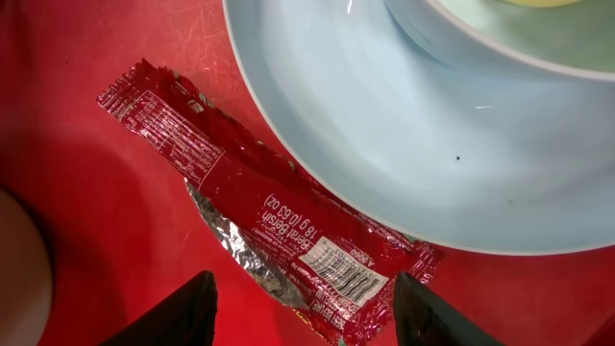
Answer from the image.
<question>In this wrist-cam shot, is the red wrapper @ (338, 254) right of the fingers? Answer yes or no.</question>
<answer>yes</answer>
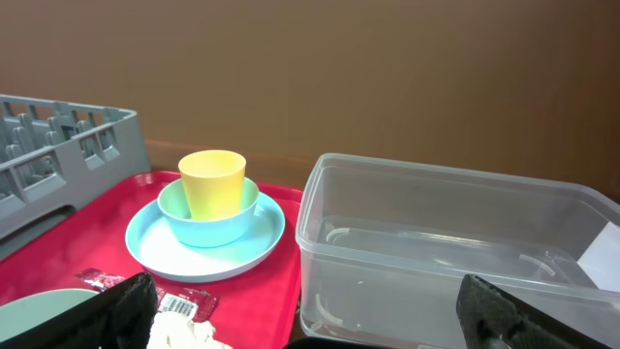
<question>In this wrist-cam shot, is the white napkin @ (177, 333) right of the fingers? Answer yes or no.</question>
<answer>no</answer>
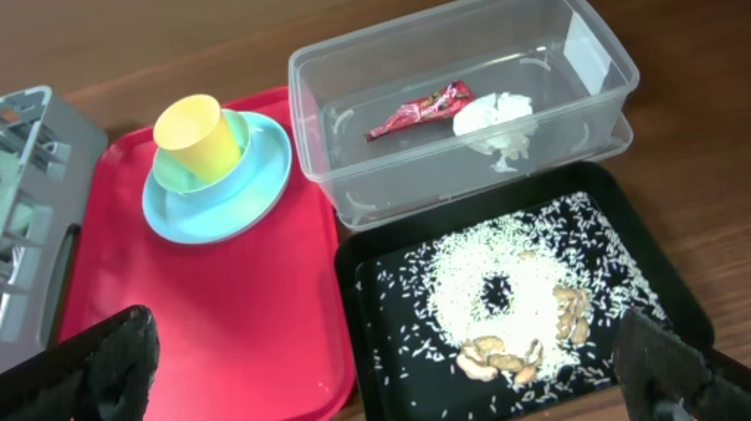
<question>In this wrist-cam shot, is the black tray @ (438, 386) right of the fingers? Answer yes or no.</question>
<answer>yes</answer>
